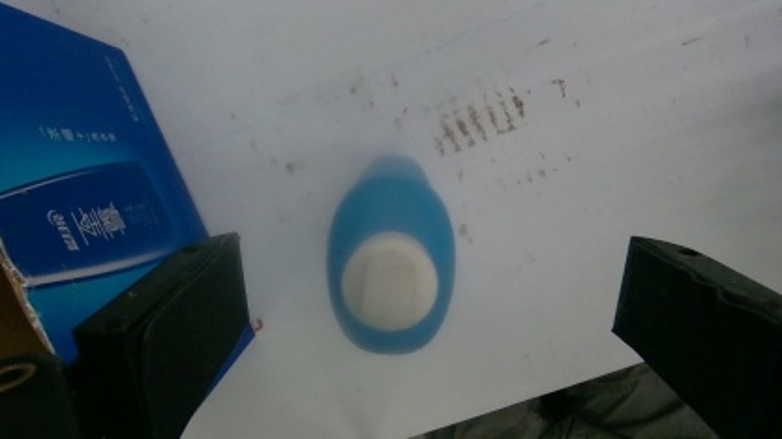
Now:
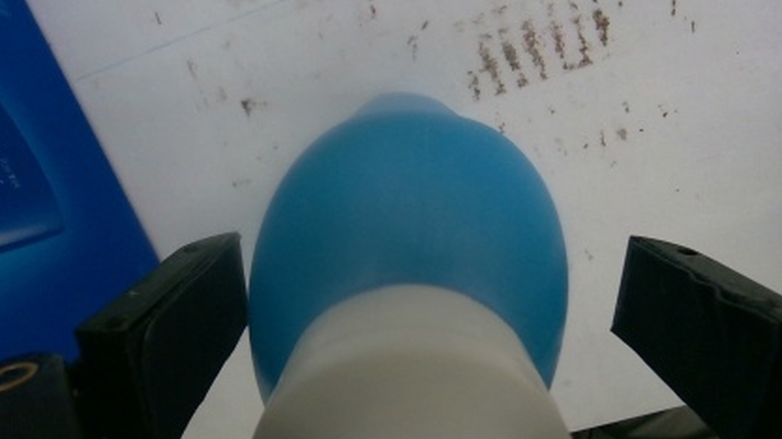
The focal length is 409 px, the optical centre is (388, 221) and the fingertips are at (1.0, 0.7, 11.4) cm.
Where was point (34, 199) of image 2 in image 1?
[165, 233]
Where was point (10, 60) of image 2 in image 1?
[148, 148]
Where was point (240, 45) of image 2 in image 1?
[285, 129]
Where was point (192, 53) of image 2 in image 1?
[254, 135]
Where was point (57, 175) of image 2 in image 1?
[173, 218]
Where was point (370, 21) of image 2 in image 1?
[369, 110]
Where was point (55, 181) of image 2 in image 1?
[172, 221]
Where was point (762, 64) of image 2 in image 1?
[626, 124]
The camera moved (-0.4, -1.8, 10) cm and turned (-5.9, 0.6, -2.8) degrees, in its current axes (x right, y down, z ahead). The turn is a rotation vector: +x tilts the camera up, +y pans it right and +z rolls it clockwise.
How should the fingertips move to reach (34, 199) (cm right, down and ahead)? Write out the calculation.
Same point in image 1: (165, 233)
Lens distortion: small
Without the rotation = (165, 233) rotated by (5.9, -0.6, 2.8) degrees = (159, 180)
Parallax in x = 159 - 34 = 125 px
Pixels from centre = 159 - 388 = -229 px
Depth = (focal length · move right - pixels from centre · move ahead) / parallax = (409 · (-0.4) - (-229) · 10) / 125 = (-163.6 - (-2290)) / 125 = 2126.4 / 125 = 17.0 cm
Right of the camera ≈ -14.9 cm
Down from the camera ≈ -0.9 cm
Offset = (right, down, depth) - fingertips = (-14.9, -0.9, 17.0) - (1.0, 0.7, 11.4) = (-15.9, -1.6, 5.6) cm
If I closed now, would that point be between the fingertips? no
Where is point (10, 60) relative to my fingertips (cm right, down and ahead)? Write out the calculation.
Same point in image 1: (148, 148)
Lens distortion: small
Without the rotation = (148, 148) rotated by (5.9, -0.6, 2.8) degrees = (141, 91)
Parallax in x = 141 - 10 = 131 px
Pixels from centre = 141 - 388 = -247 px
Depth = (focal length · move right - pixels from centre · move ahead) / parallax = (409 · (-0.4) - (-247) · 10) / 131 = (-163.6 - (-2470)) / 131 = 2306.4 / 131 = 17.6 cm
Right of the camera ≈ -16.4 cm
Down from the camera ≈ -7.0 cm
Offset = (right, down, depth) - fingertips = (-16.4, -7.0, 17.6) - (1.0, 0.7, 11.4) = (-17.4, -7.7, 6.2) cm
If I closed now, would that point be between the fingertips? no
